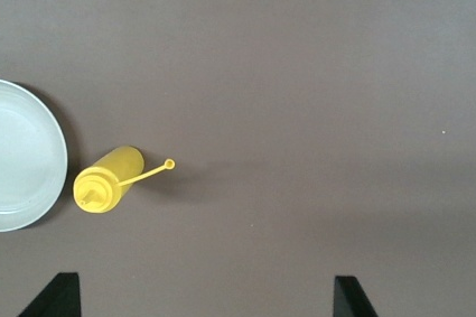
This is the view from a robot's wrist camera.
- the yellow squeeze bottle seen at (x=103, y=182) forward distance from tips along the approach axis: 26.3 centimetres
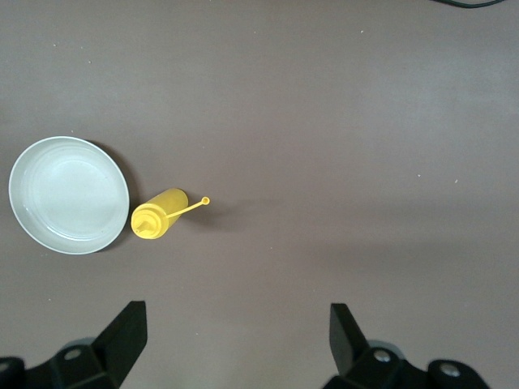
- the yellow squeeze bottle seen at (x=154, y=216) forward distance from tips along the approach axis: 23.4 centimetres
